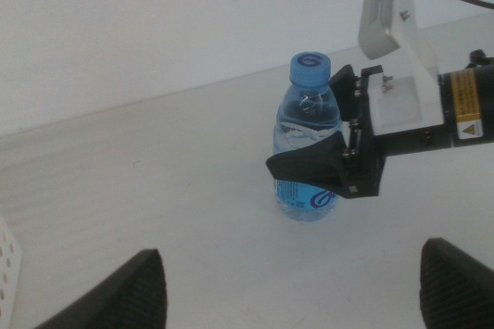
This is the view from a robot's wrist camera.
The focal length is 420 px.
The gripper-frame vertical offset from the gripper line to the yellow warning sticker seen at (466, 93) comes out to 1.6 centimeters up.
Lining my fingers up with the yellow warning sticker seen at (466, 93) takes a sideways move of 12.1 centimeters to the right.
The distance between the lens and the yellow warning sticker seen at (466, 93) is 28.7 centimeters.
